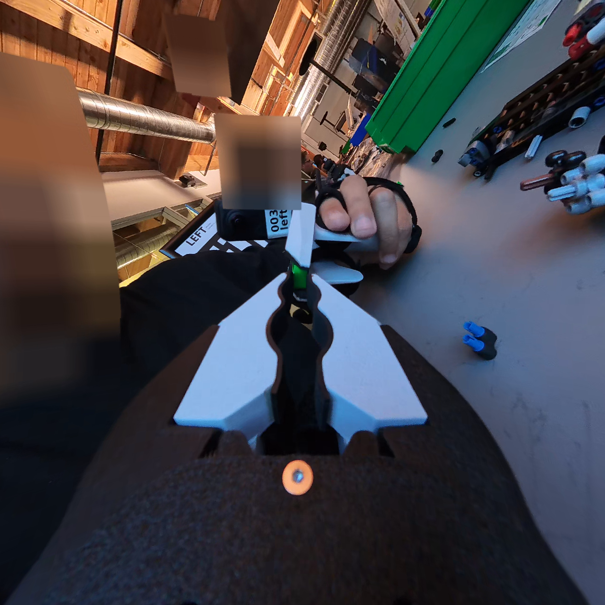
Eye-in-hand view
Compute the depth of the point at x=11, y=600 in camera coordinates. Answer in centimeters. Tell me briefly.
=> 3.9 cm.
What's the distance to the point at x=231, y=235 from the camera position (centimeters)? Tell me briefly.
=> Maybe 26.8 cm.
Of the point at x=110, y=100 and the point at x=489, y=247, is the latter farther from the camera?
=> No
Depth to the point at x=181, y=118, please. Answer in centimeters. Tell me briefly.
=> Looks like 303.2 cm.
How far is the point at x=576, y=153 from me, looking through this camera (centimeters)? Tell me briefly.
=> Looks like 10.1 cm.
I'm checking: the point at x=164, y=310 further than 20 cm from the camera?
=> Yes
